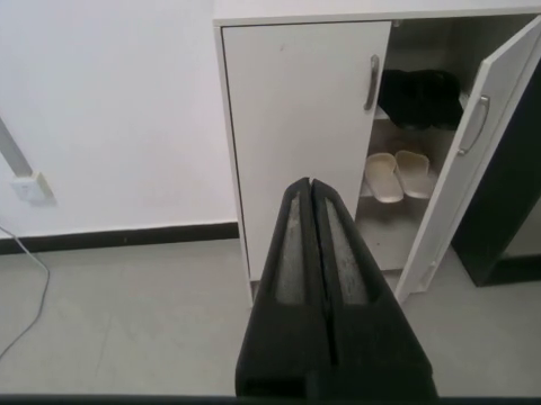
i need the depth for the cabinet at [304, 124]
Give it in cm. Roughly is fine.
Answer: 66 centimeters
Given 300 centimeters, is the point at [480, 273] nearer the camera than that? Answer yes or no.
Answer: yes
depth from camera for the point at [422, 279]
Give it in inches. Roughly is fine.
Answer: 42 inches
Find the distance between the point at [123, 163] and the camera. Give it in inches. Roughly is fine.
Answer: 41 inches
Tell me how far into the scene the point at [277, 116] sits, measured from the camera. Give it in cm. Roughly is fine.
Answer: 64 centimeters
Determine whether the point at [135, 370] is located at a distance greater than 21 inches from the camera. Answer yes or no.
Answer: yes
